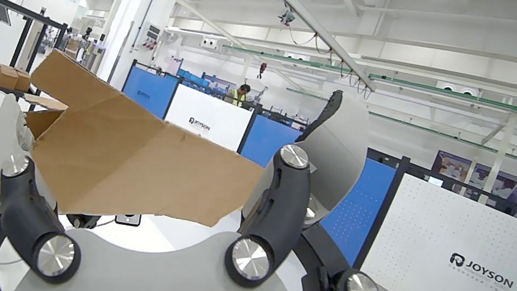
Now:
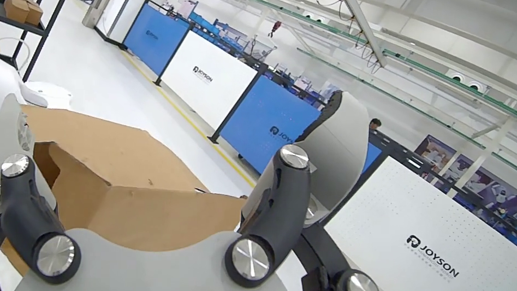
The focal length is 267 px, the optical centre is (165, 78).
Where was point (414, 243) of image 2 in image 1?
[458, 261]
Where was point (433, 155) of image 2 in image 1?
[450, 171]
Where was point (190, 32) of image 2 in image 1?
[180, 85]
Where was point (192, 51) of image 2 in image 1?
[185, 103]
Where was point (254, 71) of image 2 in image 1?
[249, 112]
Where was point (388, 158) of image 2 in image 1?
[405, 175]
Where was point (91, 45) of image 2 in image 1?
hidden
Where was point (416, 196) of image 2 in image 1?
[445, 211]
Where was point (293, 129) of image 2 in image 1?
hidden
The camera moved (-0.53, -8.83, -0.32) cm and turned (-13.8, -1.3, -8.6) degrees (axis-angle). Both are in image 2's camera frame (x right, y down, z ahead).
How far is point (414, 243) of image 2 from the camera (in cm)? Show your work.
In image 1: (458, 261)
Lens distortion: too large to triangulate
Estimated depth: about 180.6 cm
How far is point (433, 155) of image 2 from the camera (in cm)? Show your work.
In image 1: (450, 171)
Lens distortion: too large to triangulate
Estimated depth: about 367.6 cm
